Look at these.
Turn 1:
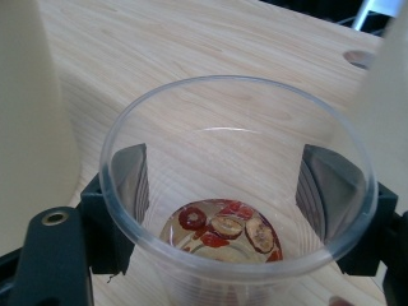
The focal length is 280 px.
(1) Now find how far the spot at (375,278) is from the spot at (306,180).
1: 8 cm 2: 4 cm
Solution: 1
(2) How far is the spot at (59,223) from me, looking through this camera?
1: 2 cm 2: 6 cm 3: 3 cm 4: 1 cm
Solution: 2
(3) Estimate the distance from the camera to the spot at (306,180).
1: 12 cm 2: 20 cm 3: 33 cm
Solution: 1
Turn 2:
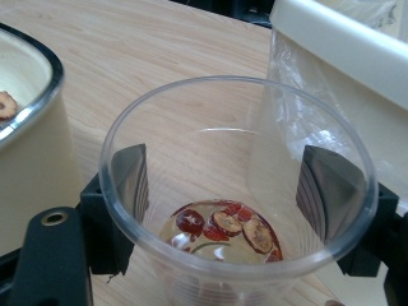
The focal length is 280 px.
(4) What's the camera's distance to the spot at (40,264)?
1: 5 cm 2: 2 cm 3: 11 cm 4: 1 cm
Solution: 1
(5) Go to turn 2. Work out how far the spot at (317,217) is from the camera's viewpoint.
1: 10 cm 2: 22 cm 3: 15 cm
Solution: 1
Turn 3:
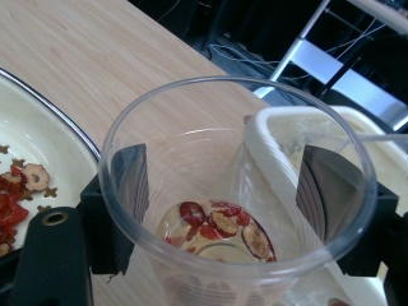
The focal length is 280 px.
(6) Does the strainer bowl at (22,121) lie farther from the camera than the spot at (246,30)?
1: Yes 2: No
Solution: 2
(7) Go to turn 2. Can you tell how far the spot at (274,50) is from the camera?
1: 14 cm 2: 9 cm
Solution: 1
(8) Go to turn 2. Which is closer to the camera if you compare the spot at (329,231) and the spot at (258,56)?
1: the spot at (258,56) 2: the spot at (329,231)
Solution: 2
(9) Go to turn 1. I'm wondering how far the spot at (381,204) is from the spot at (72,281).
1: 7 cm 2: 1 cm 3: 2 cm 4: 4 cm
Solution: 1
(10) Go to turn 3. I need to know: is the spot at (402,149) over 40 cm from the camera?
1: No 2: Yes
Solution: 1
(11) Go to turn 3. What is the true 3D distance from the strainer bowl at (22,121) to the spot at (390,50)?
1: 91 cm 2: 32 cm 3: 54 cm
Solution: 1
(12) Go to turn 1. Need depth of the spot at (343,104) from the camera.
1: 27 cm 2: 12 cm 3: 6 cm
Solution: 1
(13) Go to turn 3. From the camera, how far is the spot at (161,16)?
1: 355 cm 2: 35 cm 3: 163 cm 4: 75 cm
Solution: 3
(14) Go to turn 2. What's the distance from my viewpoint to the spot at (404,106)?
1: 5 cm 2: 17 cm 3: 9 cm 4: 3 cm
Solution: 3
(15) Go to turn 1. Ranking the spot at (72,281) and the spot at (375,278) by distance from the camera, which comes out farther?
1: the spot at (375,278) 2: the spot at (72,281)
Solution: 1
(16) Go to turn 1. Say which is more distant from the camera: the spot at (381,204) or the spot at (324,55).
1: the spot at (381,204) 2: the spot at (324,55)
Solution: 2
